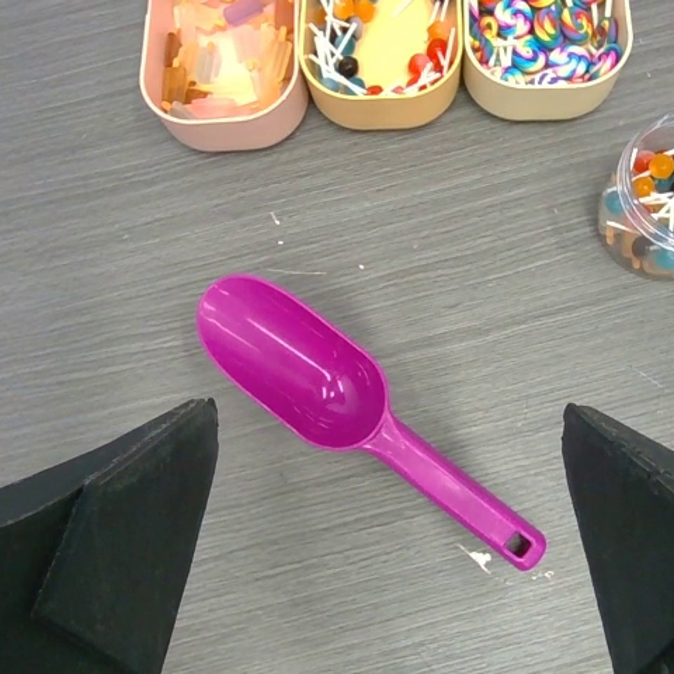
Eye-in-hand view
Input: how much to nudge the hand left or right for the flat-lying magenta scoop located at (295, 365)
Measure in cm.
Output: 5.5cm to the left
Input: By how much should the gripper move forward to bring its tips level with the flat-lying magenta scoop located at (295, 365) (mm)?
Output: About 126mm
